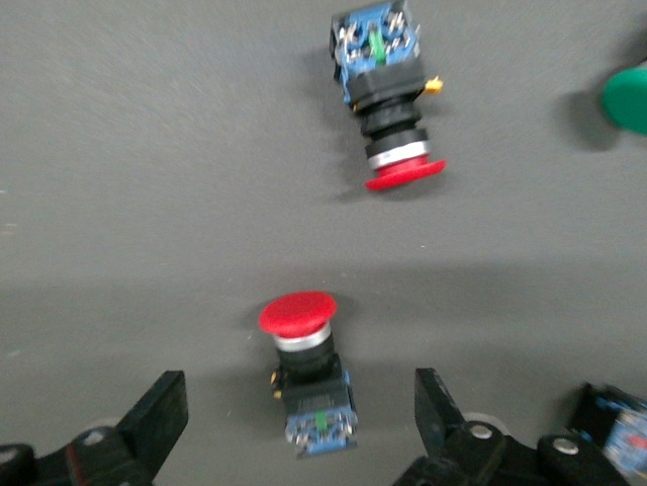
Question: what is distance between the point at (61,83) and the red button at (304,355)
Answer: ~0.176 m.

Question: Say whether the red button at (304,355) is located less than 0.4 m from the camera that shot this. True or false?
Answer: True.

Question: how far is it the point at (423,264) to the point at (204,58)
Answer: ~0.152 m.

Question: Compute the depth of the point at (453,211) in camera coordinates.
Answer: ~0.208 m.

